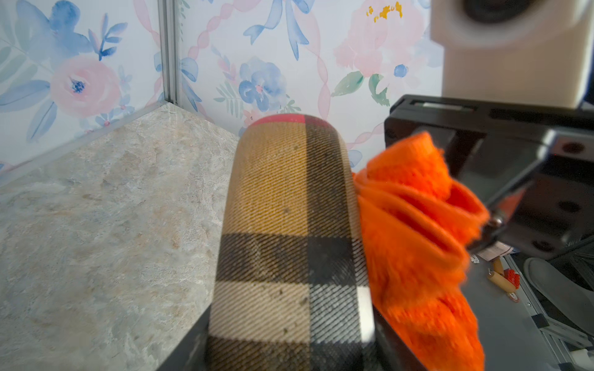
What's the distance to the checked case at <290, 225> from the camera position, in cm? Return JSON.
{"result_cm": 8}

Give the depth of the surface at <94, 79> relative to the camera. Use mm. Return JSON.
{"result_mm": 456}

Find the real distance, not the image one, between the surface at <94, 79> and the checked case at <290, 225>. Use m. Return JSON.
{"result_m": 0.62}

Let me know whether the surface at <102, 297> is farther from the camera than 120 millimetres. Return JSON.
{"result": true}

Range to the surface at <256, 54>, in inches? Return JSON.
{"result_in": 22}

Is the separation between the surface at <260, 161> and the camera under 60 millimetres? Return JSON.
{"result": false}

